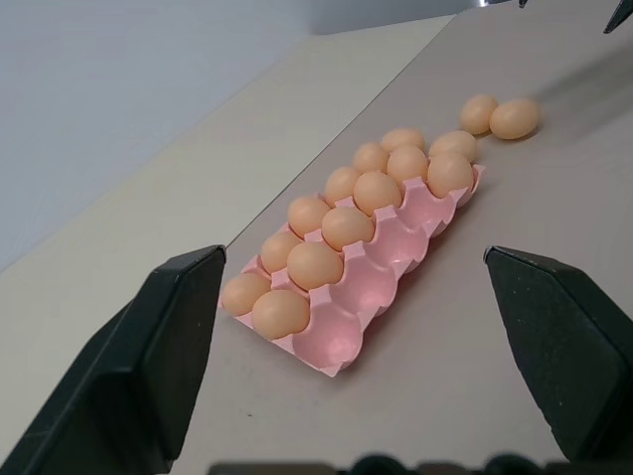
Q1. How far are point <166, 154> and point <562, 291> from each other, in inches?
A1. 29.2 in

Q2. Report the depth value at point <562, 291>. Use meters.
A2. Its depth is about 0.073 m.

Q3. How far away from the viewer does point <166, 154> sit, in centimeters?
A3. About 72.2 cm.

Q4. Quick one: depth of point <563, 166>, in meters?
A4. 0.336 m, roughly.

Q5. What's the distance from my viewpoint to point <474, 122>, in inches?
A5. I'd estimate 15.8 in.

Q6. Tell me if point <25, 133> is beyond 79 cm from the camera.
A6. No.

